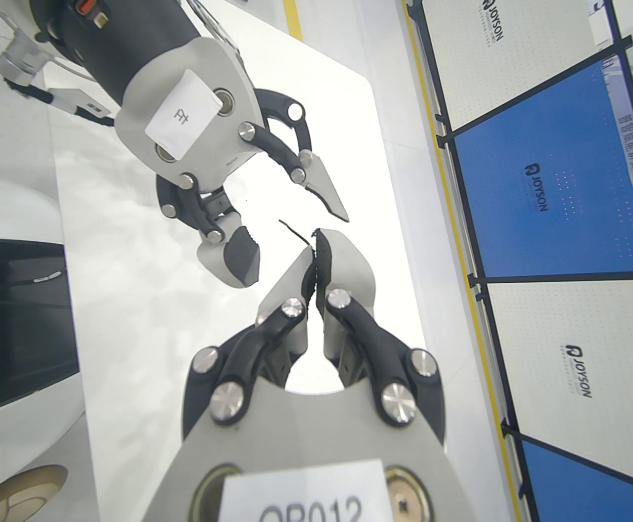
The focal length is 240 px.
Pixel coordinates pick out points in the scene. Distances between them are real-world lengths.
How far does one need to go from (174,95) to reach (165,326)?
246mm

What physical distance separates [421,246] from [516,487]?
229.6 cm

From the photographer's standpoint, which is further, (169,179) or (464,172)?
(464,172)

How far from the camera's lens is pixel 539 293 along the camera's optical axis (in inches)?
66.68

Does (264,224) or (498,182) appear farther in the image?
(498,182)

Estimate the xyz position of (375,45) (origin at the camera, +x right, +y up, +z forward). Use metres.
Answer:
(0.432, 1.573, 1.724)

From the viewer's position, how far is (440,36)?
6.520ft

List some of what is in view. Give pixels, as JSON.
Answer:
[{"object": "thin black zip tie", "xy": [293, 231]}]

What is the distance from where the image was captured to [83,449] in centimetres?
59.4

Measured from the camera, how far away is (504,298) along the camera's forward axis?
6.156ft

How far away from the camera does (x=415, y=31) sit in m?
2.146

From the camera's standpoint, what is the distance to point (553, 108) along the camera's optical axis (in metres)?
1.550

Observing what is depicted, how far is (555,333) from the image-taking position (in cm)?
164.5

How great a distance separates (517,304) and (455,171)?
125.6cm

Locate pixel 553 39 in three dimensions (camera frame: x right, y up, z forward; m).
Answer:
(1.562, 1.397, 1.474)

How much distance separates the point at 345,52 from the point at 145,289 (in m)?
1.931

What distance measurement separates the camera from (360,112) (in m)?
0.533

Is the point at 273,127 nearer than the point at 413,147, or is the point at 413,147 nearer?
the point at 273,127
